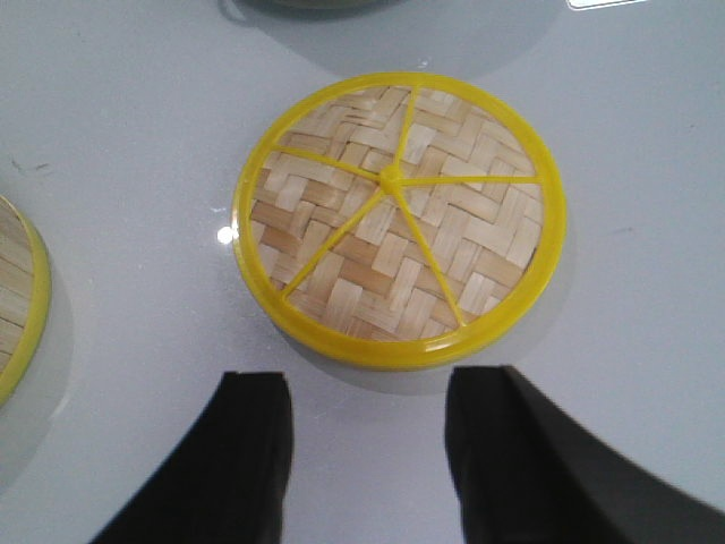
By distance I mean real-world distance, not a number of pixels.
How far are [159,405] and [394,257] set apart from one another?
0.573 feet

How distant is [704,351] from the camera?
13.36 inches

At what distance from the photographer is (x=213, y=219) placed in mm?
408

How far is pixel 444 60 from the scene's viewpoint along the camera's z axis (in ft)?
1.481

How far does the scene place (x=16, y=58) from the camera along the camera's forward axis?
1.610 ft

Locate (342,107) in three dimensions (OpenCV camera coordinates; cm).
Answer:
(-1.2, -11.1, 40.8)

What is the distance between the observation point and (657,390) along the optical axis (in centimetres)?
33.3

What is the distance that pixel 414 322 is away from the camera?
33.9 centimetres

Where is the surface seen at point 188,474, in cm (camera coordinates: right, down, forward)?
(-2.4, 3.1, 8.0)

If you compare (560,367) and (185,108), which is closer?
(560,367)

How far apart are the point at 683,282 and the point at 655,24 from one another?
222 millimetres

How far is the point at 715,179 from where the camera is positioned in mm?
386

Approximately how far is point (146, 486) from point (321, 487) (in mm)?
269

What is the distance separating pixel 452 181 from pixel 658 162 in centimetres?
15.5

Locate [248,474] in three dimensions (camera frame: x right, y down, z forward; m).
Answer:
(-0.016, 0.031, 0.080)

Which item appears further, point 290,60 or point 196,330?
point 290,60

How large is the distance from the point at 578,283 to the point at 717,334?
0.084m

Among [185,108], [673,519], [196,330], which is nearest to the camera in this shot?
[673,519]

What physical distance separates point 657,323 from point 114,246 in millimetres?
368

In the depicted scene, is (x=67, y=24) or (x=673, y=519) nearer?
(x=673, y=519)

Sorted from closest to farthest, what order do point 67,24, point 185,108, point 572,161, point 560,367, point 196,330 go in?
point 560,367, point 196,330, point 572,161, point 185,108, point 67,24

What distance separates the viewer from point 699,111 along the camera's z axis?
1.346 feet

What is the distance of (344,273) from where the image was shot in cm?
34.9
